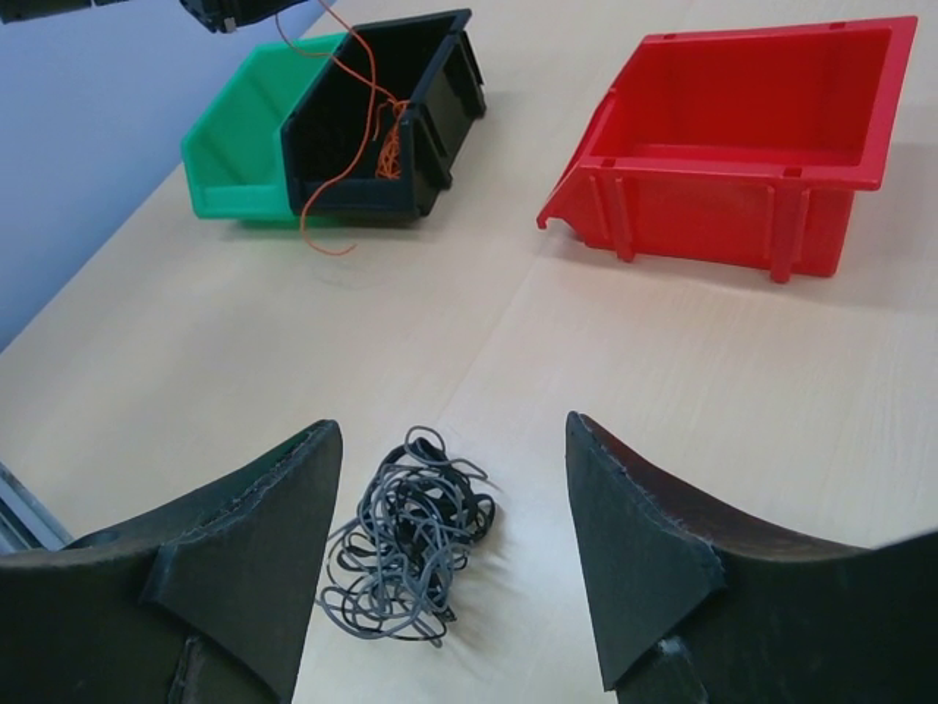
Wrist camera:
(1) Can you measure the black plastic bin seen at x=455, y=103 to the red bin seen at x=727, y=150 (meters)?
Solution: 0.214 m
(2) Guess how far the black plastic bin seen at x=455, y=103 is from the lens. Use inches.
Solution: 18.5 in
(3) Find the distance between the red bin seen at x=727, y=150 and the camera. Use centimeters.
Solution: 38.4 cm
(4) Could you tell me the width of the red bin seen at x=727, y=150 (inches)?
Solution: 5.1 in
